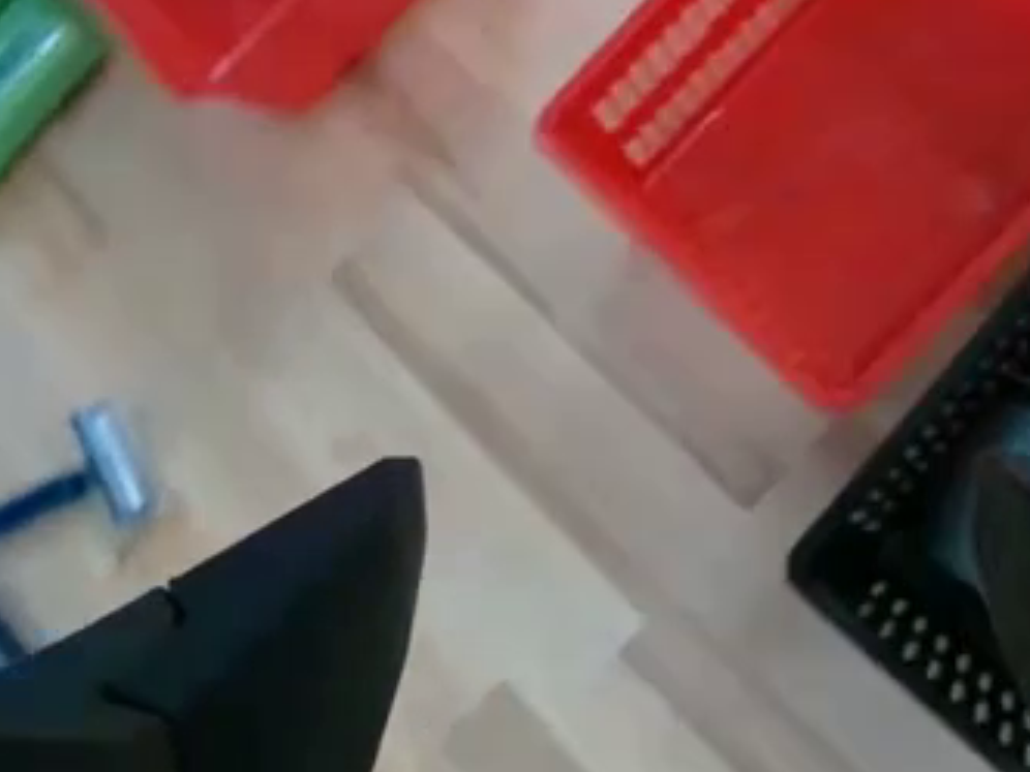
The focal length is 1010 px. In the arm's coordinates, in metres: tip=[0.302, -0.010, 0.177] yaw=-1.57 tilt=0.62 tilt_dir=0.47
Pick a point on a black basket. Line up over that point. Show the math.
Black basket: pixel (904, 556)
Where the gripper would land: (846, 517)
Offset right in the image ≈ 0.010 m
Offset up in the image ≈ -0.010 m
Image right, in the arm's axes = (cos(yaw), sin(yaw)) = (cos(-1.57), sin(-1.57)) = (0.001, -1.000)
Image up, in the arm's axes = (-sin(yaw), cos(yaw)) = (1.000, 0.001)
Move = offset right · image right + offset up · image up = 0.010 · (0.001, -1.000) + (-0.010) · (1.000, 0.001) = (-0.010, -0.010) m
Goal = tip + move = (0.302, -0.010) + (-0.010, -0.010) = (0.292, -0.020) m
Length of the move = √((-0.010)² + (-0.010)²) = 0.014 m
Lined up already (within 0.02 m)? 0.014 < 0.02, so yes
